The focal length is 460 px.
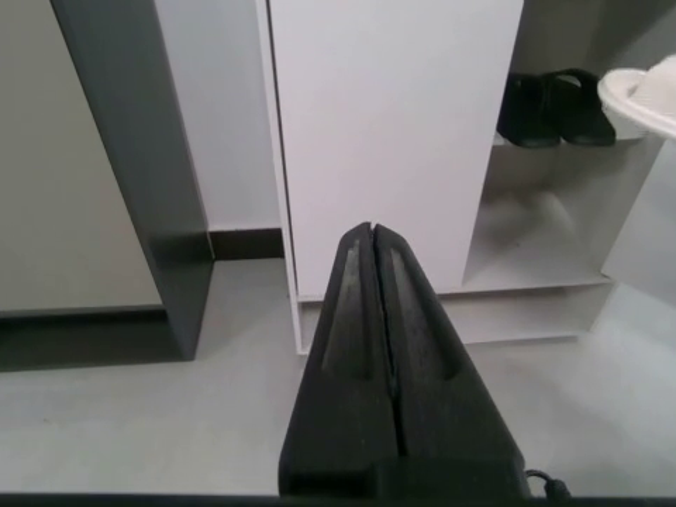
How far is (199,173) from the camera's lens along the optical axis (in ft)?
2.763

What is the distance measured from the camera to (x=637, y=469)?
0.649m

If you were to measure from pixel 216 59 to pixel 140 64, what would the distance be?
0.486 ft

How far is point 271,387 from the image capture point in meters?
0.741

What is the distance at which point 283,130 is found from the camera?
50.8 cm

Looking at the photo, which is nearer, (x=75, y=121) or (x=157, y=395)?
(x=75, y=121)

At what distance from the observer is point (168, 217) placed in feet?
2.241

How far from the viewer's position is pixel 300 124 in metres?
0.507

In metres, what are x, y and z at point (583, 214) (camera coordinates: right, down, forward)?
(0.402, -0.063, 0.766)

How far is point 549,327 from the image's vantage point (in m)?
0.796

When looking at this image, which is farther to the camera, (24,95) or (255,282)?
(255,282)

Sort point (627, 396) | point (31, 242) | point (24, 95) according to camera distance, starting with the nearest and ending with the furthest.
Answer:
point (24, 95) → point (31, 242) → point (627, 396)

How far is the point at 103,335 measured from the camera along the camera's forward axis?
77.3 cm

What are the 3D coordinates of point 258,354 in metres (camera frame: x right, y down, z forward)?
(-0.137, 0.171, 0.788)

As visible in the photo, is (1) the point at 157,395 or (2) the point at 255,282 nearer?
(1) the point at 157,395

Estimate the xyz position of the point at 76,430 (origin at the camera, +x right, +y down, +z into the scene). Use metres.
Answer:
(-0.395, 0.267, 0.691)

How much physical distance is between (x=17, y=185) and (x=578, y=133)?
686 mm

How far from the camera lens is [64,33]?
1.420 feet

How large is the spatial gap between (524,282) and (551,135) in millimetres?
234

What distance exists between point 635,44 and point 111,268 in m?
0.768

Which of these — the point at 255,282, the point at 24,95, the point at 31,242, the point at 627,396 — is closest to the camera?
the point at 24,95

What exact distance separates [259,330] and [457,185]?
43.6 centimetres

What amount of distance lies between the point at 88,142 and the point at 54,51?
0.096m
